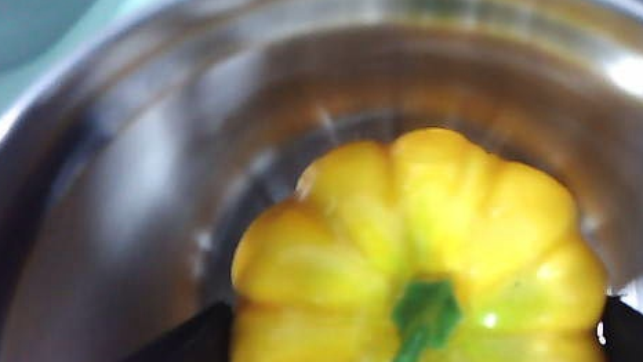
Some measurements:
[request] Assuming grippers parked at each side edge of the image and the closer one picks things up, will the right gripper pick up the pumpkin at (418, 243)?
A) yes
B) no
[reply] A
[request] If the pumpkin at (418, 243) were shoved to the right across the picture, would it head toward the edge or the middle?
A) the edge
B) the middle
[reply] A
